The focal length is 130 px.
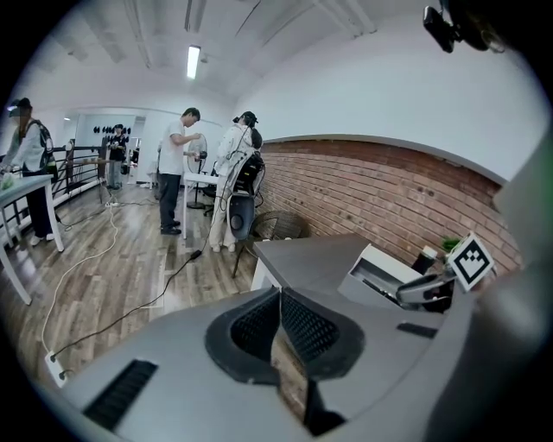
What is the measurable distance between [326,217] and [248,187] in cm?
77.6

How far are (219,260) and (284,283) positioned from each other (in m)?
1.219

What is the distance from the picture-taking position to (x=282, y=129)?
135.4 cm

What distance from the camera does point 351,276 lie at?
0.248m

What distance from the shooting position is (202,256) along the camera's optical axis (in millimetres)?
1229

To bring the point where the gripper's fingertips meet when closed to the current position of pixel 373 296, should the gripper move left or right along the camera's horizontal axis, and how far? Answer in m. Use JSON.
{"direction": "right", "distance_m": 0.187}

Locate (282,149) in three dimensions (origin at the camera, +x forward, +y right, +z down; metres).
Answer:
(1.533, 0.052, -0.911)

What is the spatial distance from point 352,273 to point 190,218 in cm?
225.7

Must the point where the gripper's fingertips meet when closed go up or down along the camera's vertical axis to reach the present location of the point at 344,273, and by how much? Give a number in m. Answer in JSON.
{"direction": "down", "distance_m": 0.101}

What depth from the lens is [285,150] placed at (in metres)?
1.486

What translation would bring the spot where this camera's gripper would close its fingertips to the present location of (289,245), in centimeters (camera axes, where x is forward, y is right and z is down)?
(31.8, 2.9, 2.8)

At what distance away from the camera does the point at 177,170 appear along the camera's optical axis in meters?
1.191

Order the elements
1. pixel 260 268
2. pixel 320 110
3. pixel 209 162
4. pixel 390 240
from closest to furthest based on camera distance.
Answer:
1. pixel 260 268
2. pixel 390 240
3. pixel 320 110
4. pixel 209 162

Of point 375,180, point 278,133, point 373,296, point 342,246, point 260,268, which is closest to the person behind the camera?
point 373,296

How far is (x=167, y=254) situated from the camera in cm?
106.5

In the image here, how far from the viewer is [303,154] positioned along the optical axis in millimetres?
1257

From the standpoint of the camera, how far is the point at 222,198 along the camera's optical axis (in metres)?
1.150

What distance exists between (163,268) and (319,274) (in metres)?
1.301

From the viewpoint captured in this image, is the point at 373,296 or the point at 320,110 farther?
the point at 320,110

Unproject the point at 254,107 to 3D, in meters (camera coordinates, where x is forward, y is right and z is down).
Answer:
(2.010, -0.451, -2.190)

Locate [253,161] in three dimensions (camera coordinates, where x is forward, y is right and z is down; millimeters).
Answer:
(1087, -217, -538)

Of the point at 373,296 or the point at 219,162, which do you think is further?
the point at 219,162

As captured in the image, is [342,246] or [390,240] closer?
[342,246]

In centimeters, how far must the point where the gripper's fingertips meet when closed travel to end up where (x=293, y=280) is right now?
18.4

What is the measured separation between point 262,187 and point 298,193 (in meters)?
0.747

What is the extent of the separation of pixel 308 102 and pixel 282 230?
4.372ft

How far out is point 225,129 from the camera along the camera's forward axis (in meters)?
3.323
